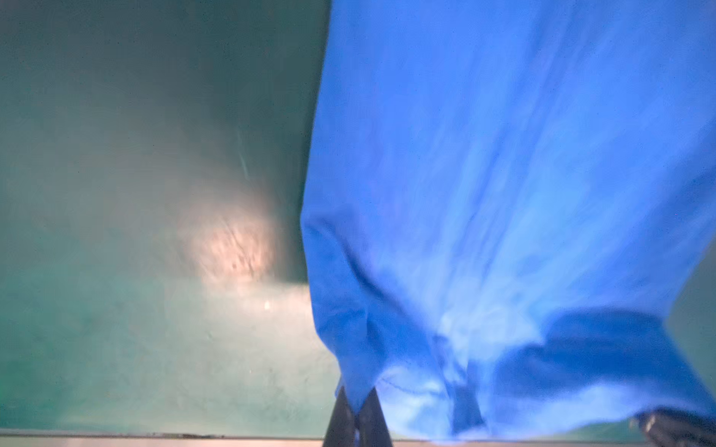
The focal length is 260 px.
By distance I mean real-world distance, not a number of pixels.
- From the point at x=127, y=118, how far is the point at x=530, y=143? Tell me briefly.
- ~15.6 cm
- Find the distance between the point at x=111, y=183 and the camera. Tell me briefly.
- Approximately 10.2 cm.
- Camera-to-point at x=530, y=143 range? Tell me briefly.
- 10.5 cm or so.
- Report the depth value at the point at x=100, y=158. Tell me briefly.
- Approximately 9.8 cm.
- From the camera, how far is the point at x=389, y=172? Tell me briefly.
- The point at x=389, y=172 sits about 10.7 cm away.
- How far would I have to move to get from the point at x=100, y=158 to the point at x=393, y=84 in a straight line? Tell me briefly.
- About 11.5 cm, straight-line.
- Give me the depth of the point at x=393, y=84. Tell me briefly.
- Maybe 9.5 cm.
- From where this photo was taken, how far away is the point at x=127, y=118? Tell me briefly.
- About 9.5 cm from the camera.
